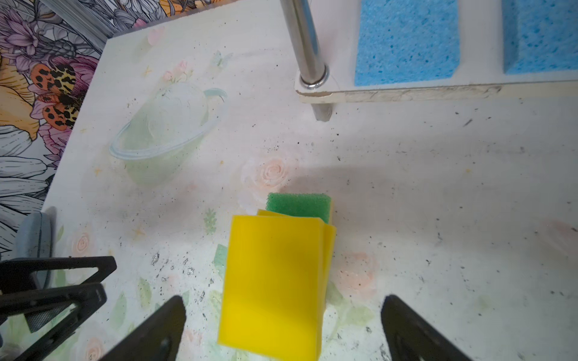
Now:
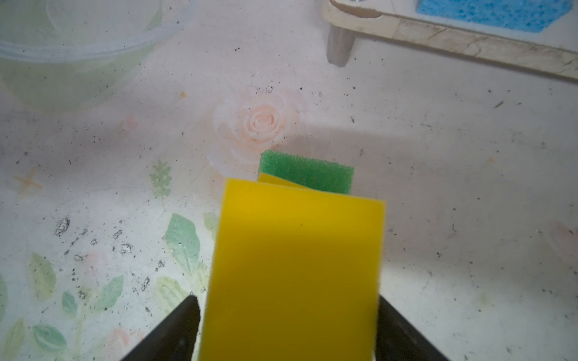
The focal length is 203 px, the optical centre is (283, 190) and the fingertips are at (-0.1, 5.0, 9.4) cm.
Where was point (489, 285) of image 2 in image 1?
[486, 288]
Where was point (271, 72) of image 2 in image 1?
[277, 135]
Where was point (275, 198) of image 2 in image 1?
[256, 222]
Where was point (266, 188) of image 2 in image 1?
[253, 218]
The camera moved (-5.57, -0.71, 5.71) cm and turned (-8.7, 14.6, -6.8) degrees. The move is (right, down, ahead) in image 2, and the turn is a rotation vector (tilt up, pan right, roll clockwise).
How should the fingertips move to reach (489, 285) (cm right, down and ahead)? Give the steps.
Match in image 1: (486, 288)
Lens distortion: small
With the camera's turn undone = (486, 288) rotated by (8.7, -14.6, 6.8) degrees = (387, 255)
Shift in x = 387 - 489 = -102 px
Pixels from centre = 387 - 283 = 104 px
Depth = (focal length * move right - pixels from centre * move ahead) / shift = (203 * (-5.57) - 104 * 5.71) / (-102) = (-1130.71 - 593.84) / (-102) = -1724.55 / (-102) = 16.9 cm
Right of the camera ~ 17.2 cm
Down from the camera ~ 7.3 cm
From the fingertips = (right, down, depth) - fingertips = (17.2, 7.3, 16.9) - (-0.1, 5.0, 9.4) = (17.3, 2.3, 7.5) cm
If I closed now, would that point be between the fingertips? no
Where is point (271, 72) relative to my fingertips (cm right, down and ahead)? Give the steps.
Match in image 1: (277, 135)
Lens distortion: small
With the camera's turn undone = (277, 135) rotated by (8.7, -14.6, 6.8) degrees = (231, 94)
Shift in x = 231 - 271 = -40 px
Pixels from centre = 231 - 283 = -52 px
Depth = (focal length * move right - pixels from centre * move ahead) / shift = (203 * (-5.57) - (-52) * 5.71) / (-40) = (-1130.71 - (-296.92)) / (-40) = -833.79 / (-40) = 20.8 cm
Right of the camera ~ -1.2 cm
Down from the camera ~ -11.4 cm
From the fingertips = (right, down, depth) - fingertips = (-1.2, -11.4, 20.8) - (-0.1, 5.0, 9.4) = (-1.1, -16.4, 11.4) cm
If I closed now, would that point be between the fingertips? no
